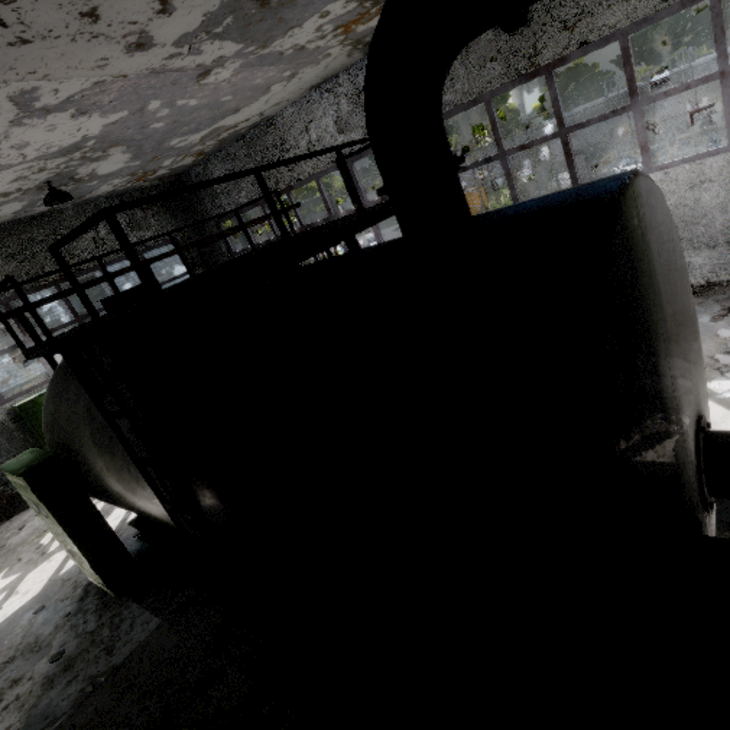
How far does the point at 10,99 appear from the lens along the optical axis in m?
6.18

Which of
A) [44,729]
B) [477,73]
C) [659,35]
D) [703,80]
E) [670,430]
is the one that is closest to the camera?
[670,430]

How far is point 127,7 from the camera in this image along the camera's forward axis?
5.02m

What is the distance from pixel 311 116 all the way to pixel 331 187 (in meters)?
48.2

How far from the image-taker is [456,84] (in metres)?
9.22

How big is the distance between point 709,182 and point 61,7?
31.4 feet

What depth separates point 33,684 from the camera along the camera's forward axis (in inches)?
269

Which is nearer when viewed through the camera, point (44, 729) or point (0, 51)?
point (0, 51)

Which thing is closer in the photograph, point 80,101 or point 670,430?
point 670,430

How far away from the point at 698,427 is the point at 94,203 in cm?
1656

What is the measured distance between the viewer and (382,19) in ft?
9.51

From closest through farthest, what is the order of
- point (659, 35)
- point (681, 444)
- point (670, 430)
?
point (670, 430) < point (681, 444) < point (659, 35)

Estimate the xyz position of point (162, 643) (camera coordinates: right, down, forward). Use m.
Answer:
(-2.55, 3.55, 6.45)

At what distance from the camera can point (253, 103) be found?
10.6 metres

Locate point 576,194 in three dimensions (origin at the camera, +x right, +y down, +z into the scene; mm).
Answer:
(1376, -1113, 2819)

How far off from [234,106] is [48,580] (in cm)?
1016

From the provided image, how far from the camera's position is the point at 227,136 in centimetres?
1296

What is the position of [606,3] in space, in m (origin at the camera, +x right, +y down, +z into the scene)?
(4.10, -6.12, 7.11)

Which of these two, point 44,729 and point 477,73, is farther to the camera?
point 477,73

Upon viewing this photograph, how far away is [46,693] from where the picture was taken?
6569 mm

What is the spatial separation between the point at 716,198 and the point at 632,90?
96.1 inches

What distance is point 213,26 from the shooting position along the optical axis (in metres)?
6.15

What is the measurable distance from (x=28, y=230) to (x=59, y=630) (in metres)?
10.9
